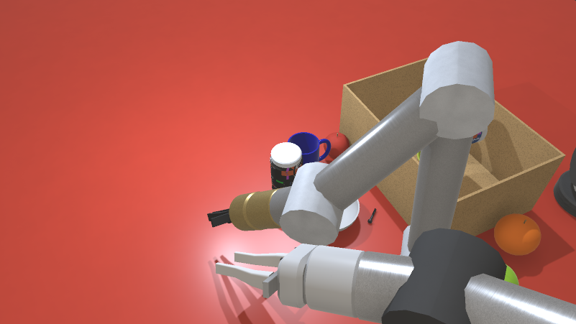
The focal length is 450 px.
the point at (351, 73) camera range - 133.4 cm
the jar at (285, 164) camera range - 90.7 cm
the point at (494, 39) camera range - 144.1 cm
the point at (530, 181) camera range - 86.5 cm
the point at (551, 192) camera range - 101.1 cm
the point at (468, 25) camera range - 150.4 cm
the point at (438, 84) vs the point at (119, 174) nearer camera - the point at (438, 84)
